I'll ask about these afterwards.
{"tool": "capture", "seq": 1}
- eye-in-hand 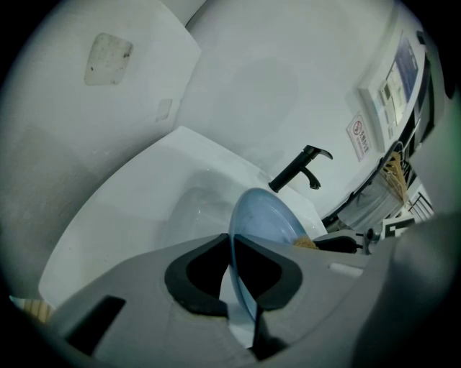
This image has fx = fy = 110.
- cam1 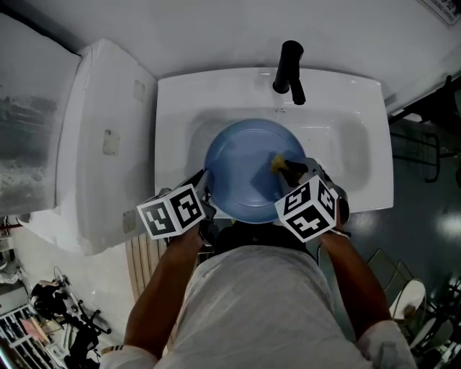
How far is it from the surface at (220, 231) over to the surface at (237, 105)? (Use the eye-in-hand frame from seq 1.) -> 35.7 cm
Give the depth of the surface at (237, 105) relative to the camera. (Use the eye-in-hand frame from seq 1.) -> 28.4 cm
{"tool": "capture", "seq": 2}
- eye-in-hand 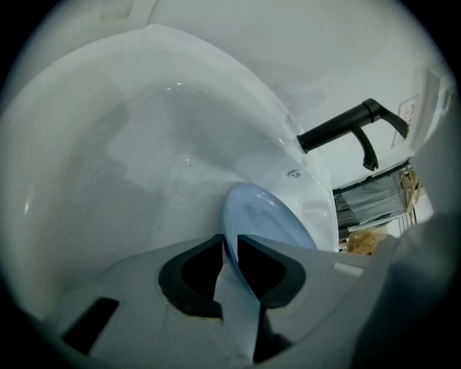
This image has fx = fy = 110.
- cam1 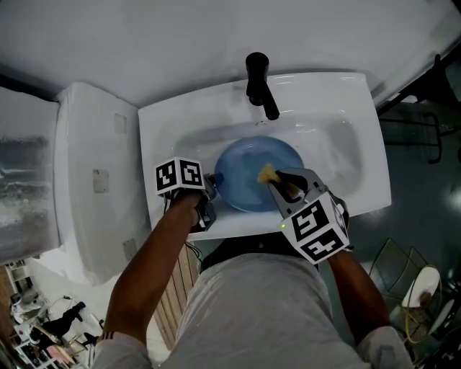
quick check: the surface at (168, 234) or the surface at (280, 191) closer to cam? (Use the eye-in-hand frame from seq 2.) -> the surface at (168, 234)
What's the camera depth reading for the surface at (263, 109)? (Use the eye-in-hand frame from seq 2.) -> 13.5 cm
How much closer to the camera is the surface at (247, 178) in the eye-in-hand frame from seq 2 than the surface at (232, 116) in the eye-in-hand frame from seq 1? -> 10.6 cm
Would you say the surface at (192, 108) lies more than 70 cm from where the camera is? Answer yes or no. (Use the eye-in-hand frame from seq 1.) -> no
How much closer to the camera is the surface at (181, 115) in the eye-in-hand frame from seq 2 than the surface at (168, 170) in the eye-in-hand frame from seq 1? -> 7.9 cm
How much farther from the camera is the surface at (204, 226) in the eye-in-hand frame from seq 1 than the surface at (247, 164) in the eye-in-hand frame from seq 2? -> 6.3 cm
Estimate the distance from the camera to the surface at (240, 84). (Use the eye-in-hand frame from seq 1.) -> 24.6 cm
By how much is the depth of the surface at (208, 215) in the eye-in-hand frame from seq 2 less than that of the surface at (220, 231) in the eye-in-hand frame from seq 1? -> 10.6 cm
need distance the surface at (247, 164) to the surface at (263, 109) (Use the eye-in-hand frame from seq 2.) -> 8.8 cm
